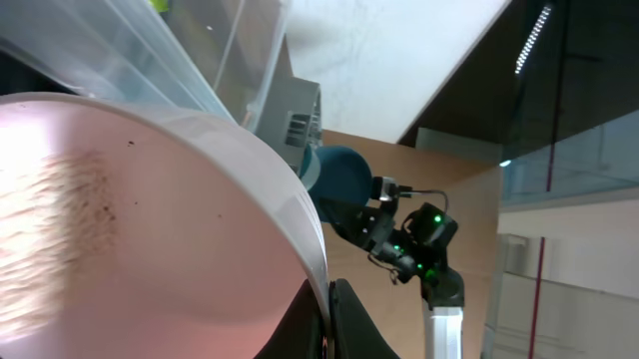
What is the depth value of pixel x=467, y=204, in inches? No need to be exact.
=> The camera is 47 in from pixel x=467, y=204.
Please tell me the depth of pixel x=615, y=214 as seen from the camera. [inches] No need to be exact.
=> Somewhere near 63 in.
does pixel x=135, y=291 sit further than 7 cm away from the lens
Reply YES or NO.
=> YES.
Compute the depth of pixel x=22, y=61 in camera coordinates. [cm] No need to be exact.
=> I'd estimate 15 cm.
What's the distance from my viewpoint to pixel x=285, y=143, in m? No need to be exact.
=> Approximately 0.57 m.
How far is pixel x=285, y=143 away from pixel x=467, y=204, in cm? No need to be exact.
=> Just about 87 cm.
